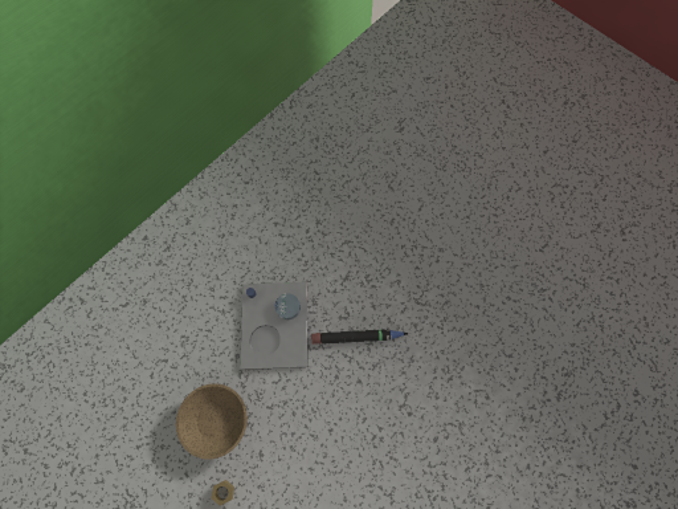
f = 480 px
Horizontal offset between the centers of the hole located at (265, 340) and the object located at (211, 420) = 12.6 centimetres
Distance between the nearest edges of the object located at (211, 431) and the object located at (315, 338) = 12.2 centimetres
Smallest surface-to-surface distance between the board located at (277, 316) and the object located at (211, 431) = 3.3 centimetres
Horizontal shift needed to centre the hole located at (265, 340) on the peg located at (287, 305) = 5.8 centimetres
